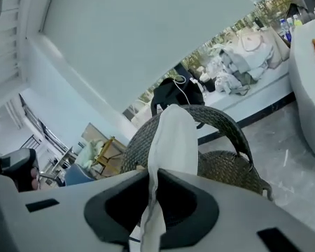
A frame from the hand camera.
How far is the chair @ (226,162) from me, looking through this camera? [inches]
Its depth is about 15.2 inches.
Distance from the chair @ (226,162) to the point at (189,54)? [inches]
Looks like 30.7 inches.
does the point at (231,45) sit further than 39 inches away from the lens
No.
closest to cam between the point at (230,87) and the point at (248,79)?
The nearer one is the point at (248,79).
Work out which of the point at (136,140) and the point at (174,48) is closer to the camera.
The point at (136,140), it seems.
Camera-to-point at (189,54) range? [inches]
Looks like 27.8 inches.
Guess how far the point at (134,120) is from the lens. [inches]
Depth: 42.4 inches.
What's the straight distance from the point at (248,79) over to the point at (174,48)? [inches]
That's roughly 22.5 inches.
